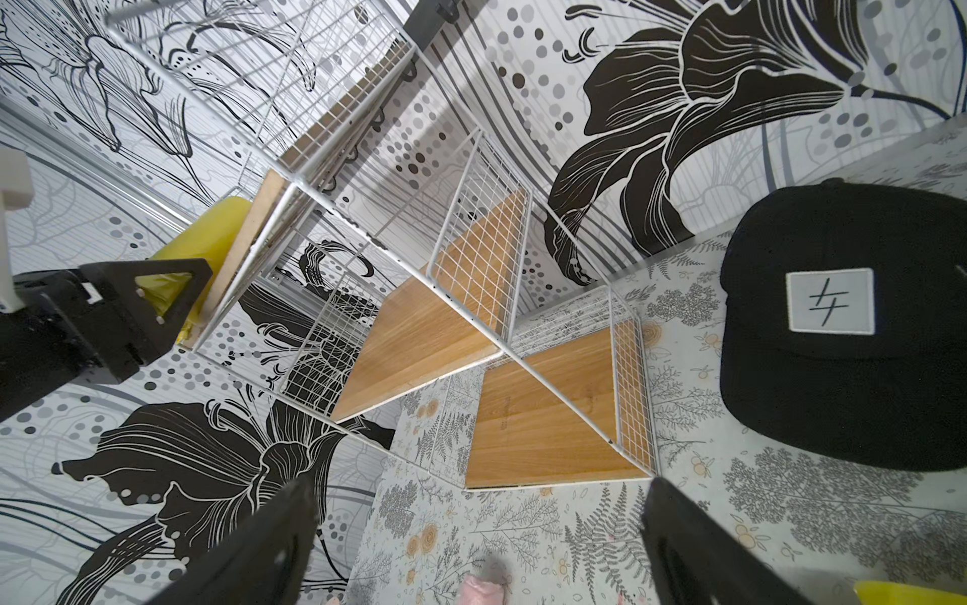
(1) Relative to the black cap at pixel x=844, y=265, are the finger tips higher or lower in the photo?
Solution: Lower
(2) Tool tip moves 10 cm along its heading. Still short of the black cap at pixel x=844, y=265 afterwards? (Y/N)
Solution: Y
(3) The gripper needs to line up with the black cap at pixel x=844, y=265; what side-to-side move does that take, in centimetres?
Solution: Right by 28.0 cm
